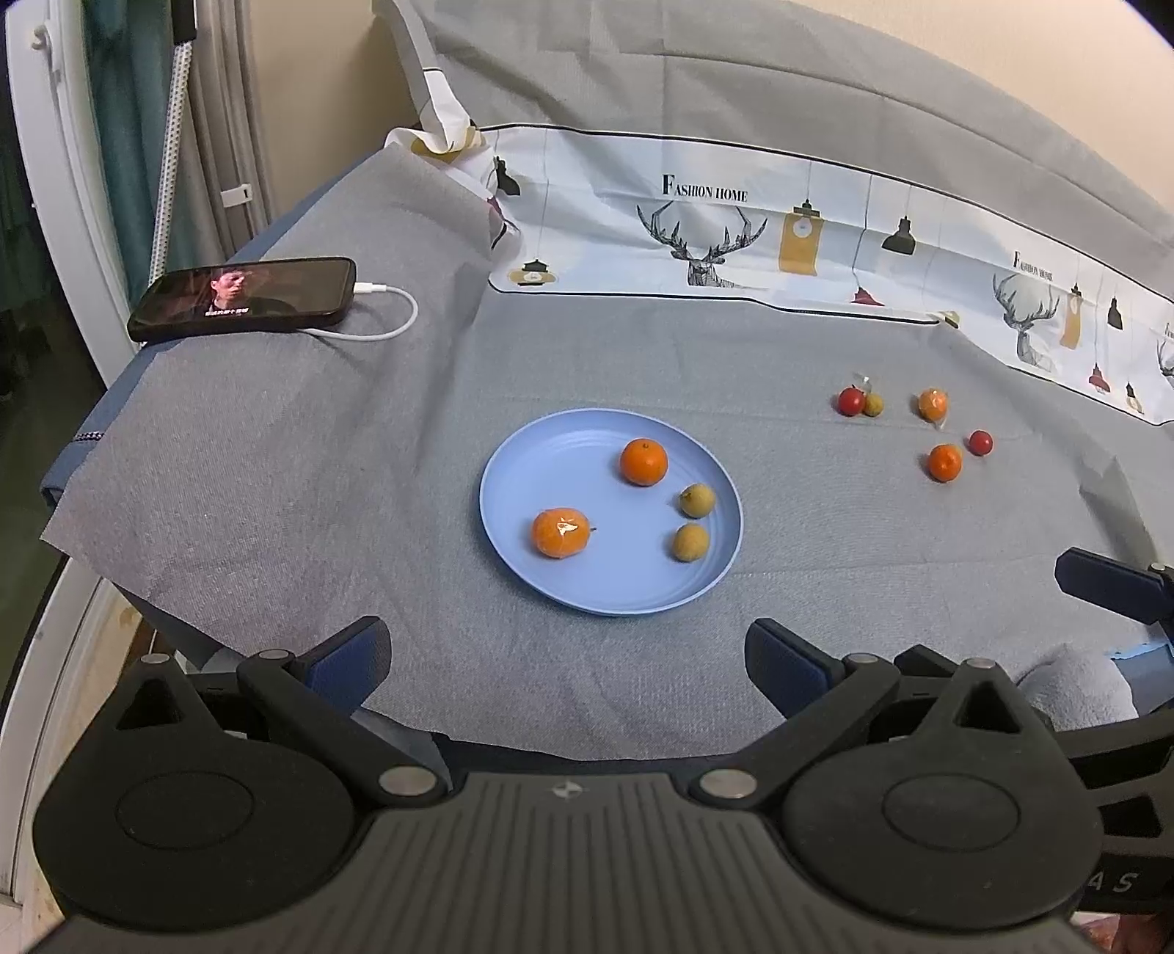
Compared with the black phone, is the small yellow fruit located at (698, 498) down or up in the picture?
down

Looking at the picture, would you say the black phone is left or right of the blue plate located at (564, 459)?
left

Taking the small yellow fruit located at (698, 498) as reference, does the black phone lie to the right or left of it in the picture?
left

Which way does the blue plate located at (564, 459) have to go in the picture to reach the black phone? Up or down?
up

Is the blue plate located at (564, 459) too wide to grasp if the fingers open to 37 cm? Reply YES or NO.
NO

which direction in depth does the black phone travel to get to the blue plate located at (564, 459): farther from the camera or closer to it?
farther

